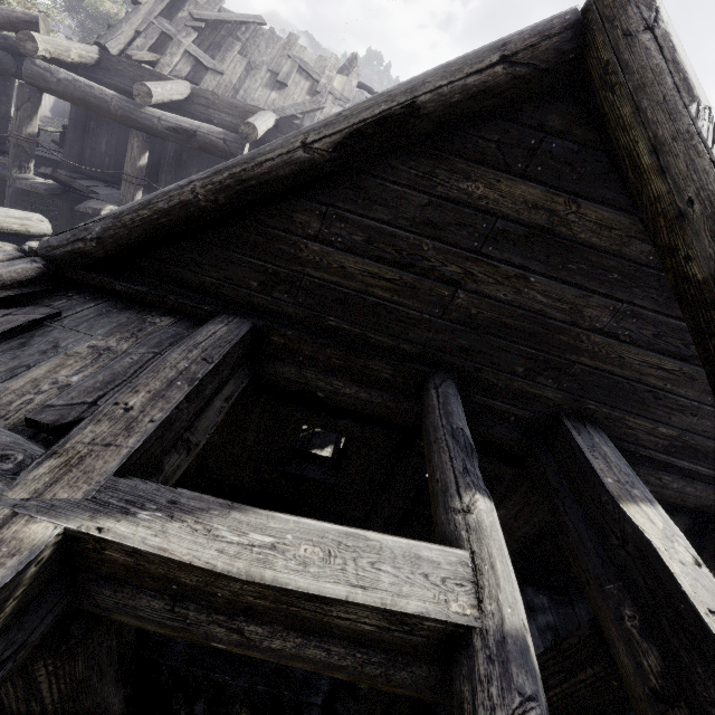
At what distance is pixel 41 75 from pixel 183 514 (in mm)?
10367

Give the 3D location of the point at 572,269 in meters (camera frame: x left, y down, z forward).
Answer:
(-2.03, -0.83, 3.38)

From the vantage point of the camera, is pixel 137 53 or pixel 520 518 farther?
pixel 137 53

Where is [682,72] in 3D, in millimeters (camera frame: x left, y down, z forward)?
(-1883, -1656, 2074)

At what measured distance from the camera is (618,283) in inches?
133

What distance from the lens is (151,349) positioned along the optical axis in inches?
122

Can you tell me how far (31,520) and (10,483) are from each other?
0.89 ft

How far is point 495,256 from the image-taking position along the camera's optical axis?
3.41 meters

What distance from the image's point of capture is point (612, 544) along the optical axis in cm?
281

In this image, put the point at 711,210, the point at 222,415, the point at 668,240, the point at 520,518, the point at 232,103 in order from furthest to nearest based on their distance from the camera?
the point at 232,103 → the point at 520,518 → the point at 222,415 → the point at 668,240 → the point at 711,210

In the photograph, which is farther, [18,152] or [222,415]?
[18,152]

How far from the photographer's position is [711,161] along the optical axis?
1.93m

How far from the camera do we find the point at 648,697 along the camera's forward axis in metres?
2.16

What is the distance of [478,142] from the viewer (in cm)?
304

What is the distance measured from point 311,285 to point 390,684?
3.17 metres

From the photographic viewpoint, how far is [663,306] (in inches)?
134

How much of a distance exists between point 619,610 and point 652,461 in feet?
7.91

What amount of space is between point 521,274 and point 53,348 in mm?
4139

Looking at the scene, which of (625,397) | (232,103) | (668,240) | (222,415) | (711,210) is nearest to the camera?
(711,210)

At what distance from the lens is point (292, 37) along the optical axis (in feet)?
40.8

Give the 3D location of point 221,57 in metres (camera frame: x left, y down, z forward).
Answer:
(4.12, -9.11, 10.86)

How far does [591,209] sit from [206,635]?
164 inches

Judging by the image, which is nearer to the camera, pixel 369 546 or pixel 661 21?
pixel 369 546
